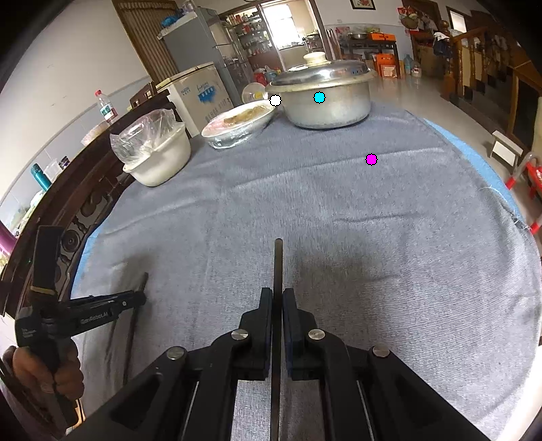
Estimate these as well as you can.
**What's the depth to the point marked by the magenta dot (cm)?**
24.9 centimetres

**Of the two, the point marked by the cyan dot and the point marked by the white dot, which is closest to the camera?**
the point marked by the cyan dot

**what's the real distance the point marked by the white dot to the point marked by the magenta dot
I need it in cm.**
32.2 centimetres

